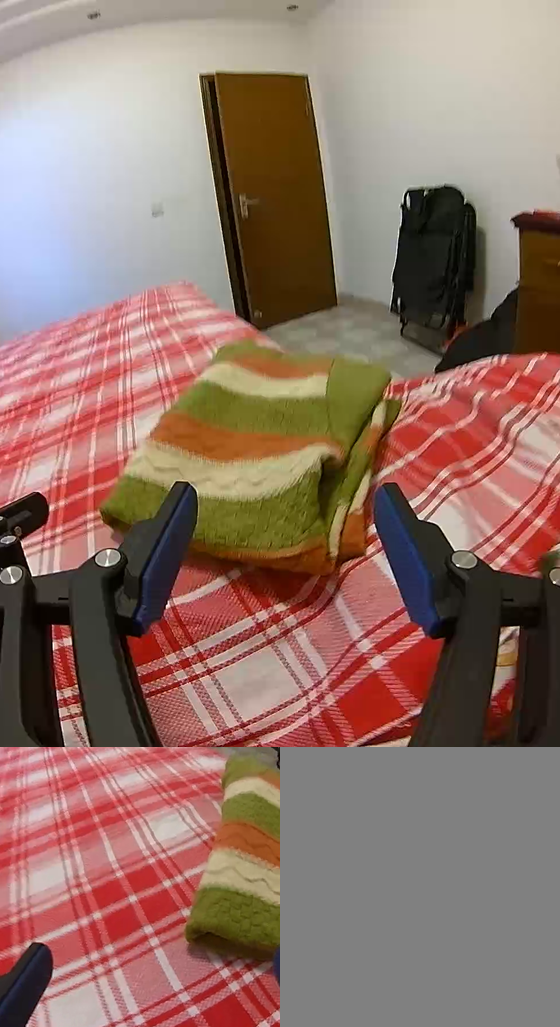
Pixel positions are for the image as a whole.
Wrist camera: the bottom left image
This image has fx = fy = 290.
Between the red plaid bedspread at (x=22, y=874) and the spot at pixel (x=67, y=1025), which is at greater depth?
the red plaid bedspread at (x=22, y=874)
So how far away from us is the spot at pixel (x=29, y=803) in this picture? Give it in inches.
18.0 in
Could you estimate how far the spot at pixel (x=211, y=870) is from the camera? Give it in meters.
0.233 m
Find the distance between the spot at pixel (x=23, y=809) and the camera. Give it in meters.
0.443 m
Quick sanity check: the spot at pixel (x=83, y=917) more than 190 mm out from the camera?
yes
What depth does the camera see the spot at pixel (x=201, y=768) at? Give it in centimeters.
47.3 cm
